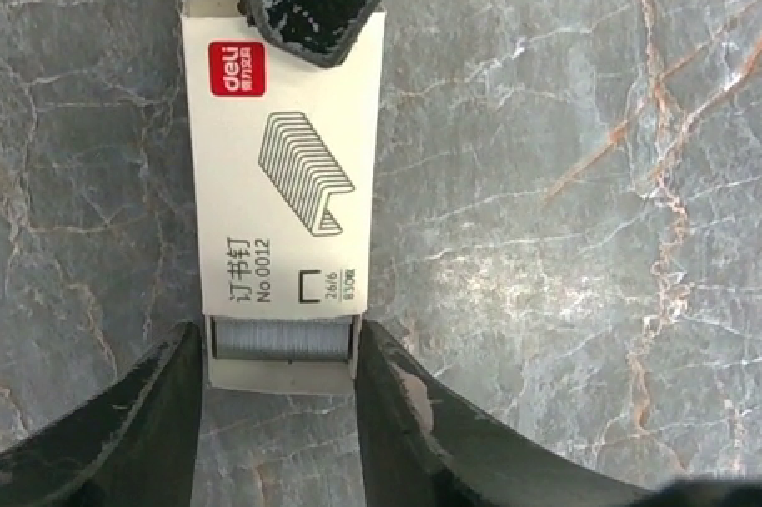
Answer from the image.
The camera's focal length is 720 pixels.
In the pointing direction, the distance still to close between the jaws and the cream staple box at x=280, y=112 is 6 mm.
